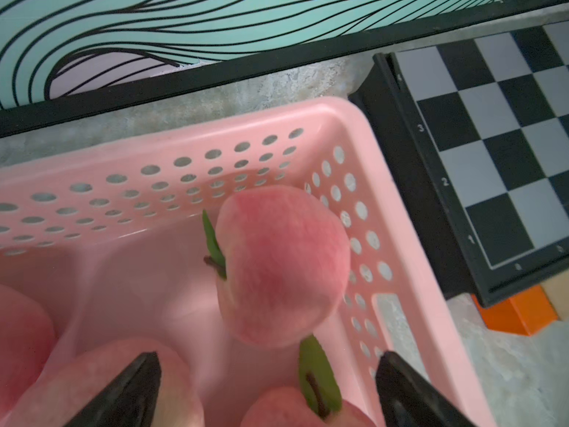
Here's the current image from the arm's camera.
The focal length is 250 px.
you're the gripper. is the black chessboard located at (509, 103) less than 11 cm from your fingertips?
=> No
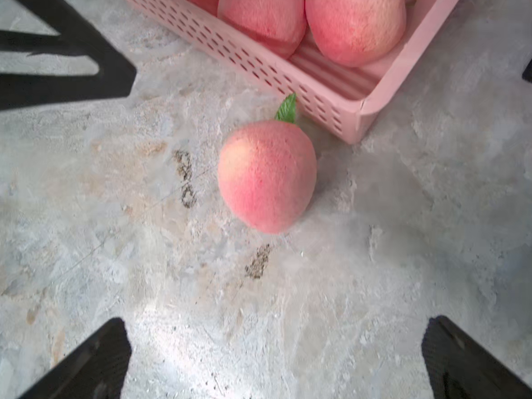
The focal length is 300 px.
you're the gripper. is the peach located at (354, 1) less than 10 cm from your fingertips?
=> No
